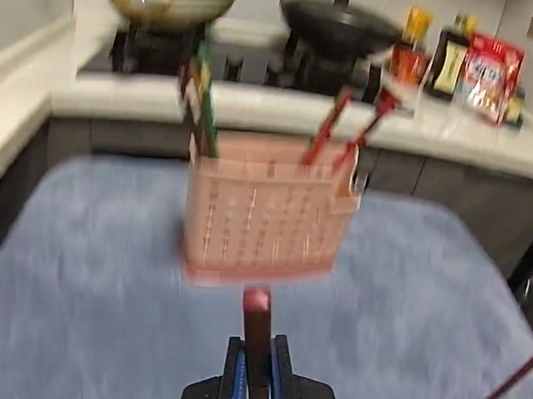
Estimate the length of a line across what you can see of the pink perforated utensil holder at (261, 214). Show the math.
Actual span ≈ 18.3 cm
Opposite edges: (186, 205), (352, 216)
Span in the image = √((352 − 186)² + (216 − 205)²) = 166 px
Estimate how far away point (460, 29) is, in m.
0.967
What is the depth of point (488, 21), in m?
1.190
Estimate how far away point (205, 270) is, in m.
0.457
